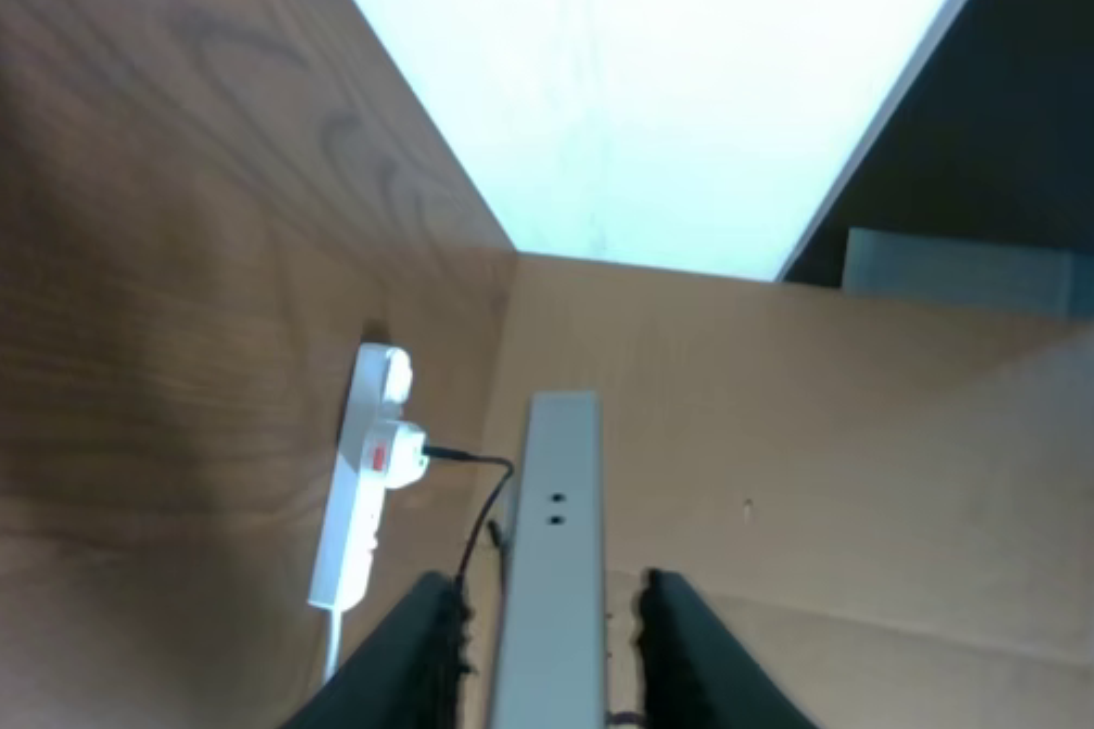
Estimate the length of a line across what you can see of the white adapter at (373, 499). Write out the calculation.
Physical span ≈ 20.5 cm
Opposite edges: (353, 605), (402, 350)
Span in the image = √((402 - 353)² + (605 - 350)²) = 260 px
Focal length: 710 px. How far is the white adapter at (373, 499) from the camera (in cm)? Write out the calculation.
Distance from the camera = focal length × physical span / span in the image = 710 × 20.5 / 260 = 56.0 cm
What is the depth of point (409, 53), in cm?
53.0
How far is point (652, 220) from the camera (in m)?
0.80
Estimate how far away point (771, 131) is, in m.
0.54
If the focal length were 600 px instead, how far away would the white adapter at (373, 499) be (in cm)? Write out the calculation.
Distance from the camera = focal length × physical span / span in the image = 600 × 20.5 / 260 = 47.3 cm
